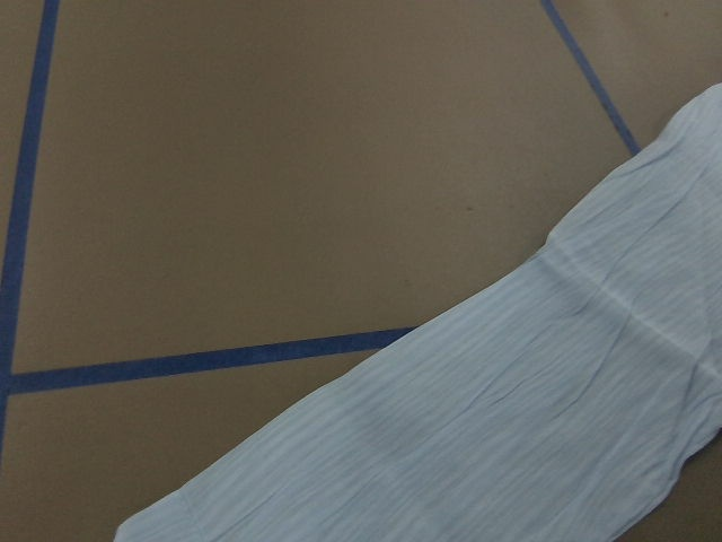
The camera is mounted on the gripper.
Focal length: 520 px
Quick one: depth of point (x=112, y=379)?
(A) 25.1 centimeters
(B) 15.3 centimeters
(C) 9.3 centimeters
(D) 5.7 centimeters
A
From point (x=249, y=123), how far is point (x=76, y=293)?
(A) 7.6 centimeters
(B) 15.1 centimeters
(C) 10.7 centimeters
B
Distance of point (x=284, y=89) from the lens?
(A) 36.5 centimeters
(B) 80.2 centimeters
A
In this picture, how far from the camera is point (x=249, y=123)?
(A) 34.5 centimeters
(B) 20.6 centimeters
A
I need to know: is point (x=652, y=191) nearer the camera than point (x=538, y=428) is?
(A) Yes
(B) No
B
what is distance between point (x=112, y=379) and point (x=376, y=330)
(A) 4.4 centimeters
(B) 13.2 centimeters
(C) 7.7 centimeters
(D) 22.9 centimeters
B
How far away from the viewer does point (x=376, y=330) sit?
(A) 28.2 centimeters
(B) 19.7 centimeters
A
